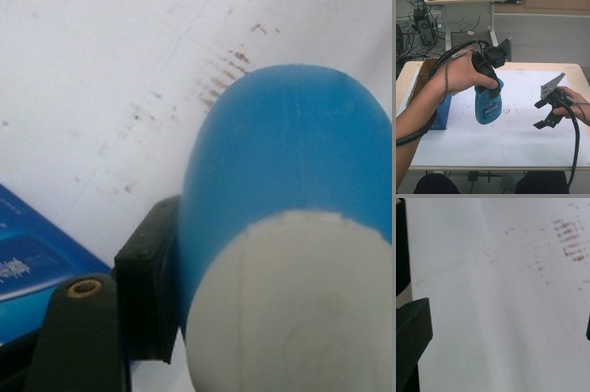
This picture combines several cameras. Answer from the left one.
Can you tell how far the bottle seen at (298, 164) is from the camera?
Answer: ~0.066 m.
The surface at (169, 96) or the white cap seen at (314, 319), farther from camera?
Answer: The surface at (169, 96).
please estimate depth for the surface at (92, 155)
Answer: ~0.402 m.
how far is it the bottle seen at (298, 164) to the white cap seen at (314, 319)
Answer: ~0.029 m.
